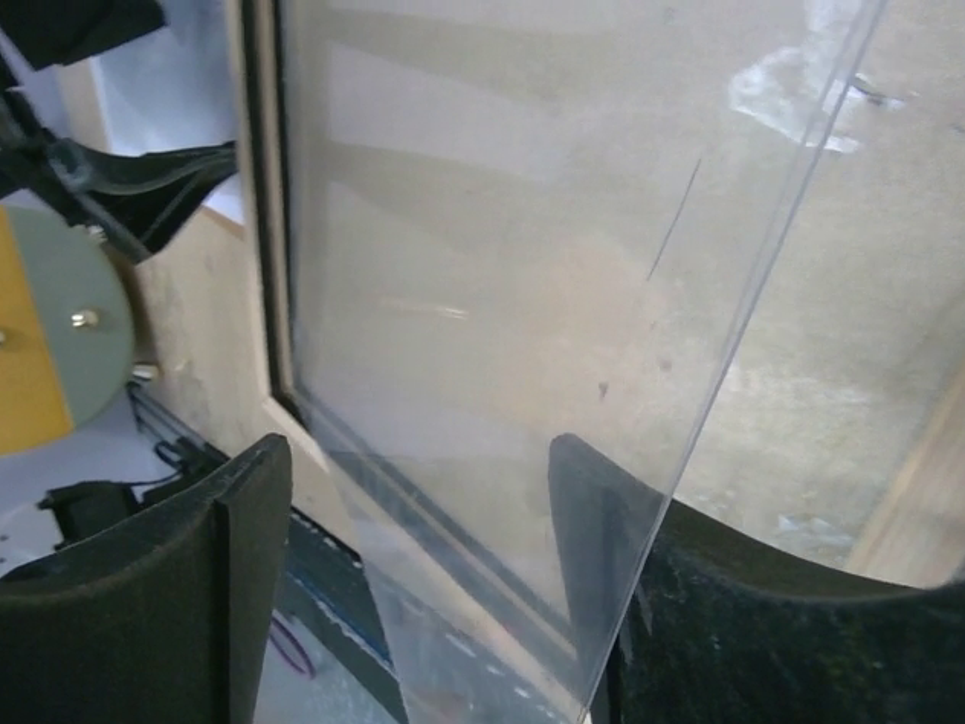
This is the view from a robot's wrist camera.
How big is the sideways gap from the hand to the pane, and which way?
A: 3.7 centimeters to the right
B: 3.7 centimeters to the left
A
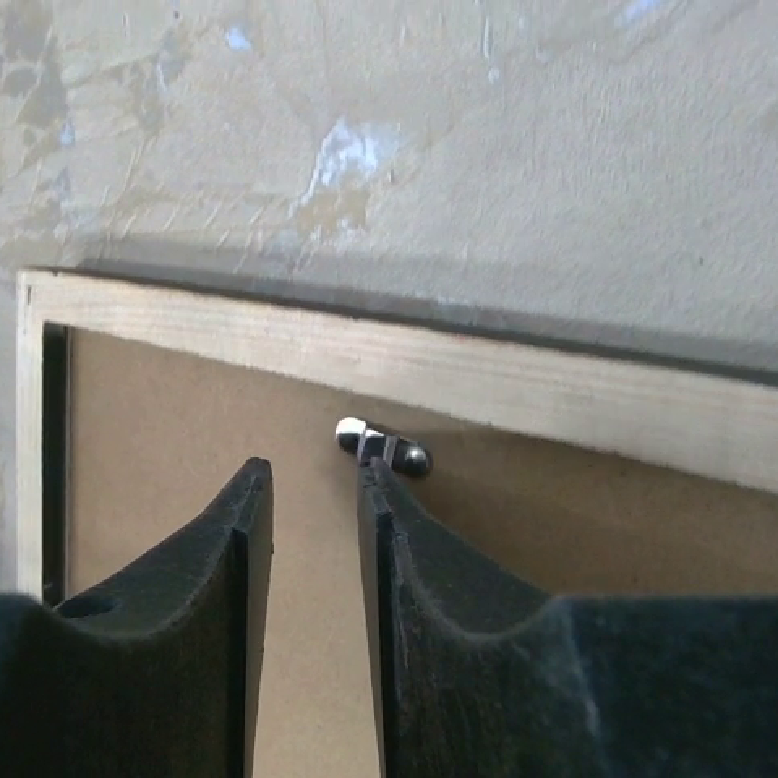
How big is the sideways gap from the hand to the small metal clip, and which way?
1.2 centimeters to the right.
